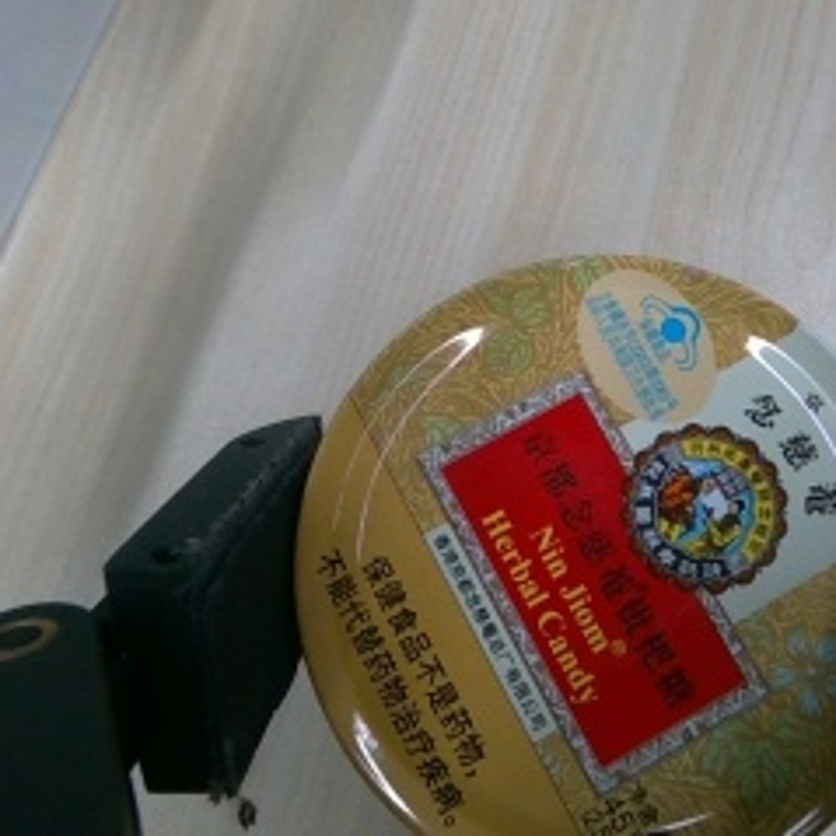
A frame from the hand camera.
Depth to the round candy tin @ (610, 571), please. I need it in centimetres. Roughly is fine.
Looks like 8 cm.
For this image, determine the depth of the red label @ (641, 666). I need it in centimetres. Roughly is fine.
8 cm from the camera.
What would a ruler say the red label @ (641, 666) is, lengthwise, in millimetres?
Maybe 33 mm.
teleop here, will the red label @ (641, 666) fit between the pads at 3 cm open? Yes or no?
yes
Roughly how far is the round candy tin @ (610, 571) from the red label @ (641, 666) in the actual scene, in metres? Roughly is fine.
About 0.01 m apart.
